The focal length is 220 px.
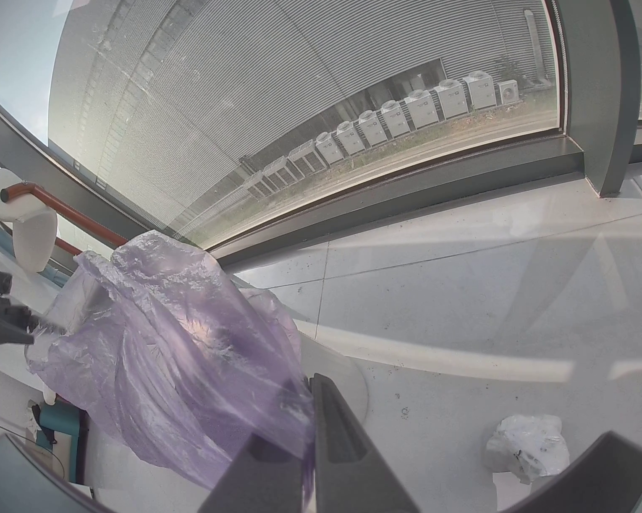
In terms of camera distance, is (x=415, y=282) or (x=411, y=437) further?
(x=415, y=282)

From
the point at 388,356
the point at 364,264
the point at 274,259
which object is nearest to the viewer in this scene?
the point at 388,356

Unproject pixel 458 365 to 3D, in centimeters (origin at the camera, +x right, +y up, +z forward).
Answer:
(21.1, -16.1, 27.8)

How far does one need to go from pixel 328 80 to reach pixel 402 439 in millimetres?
618

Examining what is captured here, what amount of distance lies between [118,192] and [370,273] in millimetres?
961

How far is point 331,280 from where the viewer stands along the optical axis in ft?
1.652

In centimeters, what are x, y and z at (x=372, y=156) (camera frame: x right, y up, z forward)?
(11.7, 22.7, 47.0)

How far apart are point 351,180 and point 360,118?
0.161 meters

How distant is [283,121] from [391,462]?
657 mm

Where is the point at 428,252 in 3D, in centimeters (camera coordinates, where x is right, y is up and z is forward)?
(21.1, 0.9, 40.5)

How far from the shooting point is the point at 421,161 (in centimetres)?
45.0

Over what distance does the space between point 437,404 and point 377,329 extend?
0.164 meters

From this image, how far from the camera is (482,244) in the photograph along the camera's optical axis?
0.349 meters

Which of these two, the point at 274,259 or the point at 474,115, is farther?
the point at 274,259

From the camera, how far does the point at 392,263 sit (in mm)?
438

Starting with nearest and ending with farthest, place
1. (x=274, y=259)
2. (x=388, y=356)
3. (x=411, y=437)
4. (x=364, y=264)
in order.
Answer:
1. (x=411, y=437)
2. (x=388, y=356)
3. (x=364, y=264)
4. (x=274, y=259)

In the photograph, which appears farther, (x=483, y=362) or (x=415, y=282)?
(x=415, y=282)

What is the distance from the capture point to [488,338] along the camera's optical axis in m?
0.272

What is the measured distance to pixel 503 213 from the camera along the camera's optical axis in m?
0.350

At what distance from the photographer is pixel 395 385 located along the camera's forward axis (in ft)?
1.029

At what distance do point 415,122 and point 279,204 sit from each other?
0.425m

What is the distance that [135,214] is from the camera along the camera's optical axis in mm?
740

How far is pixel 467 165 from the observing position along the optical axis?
1.283ft
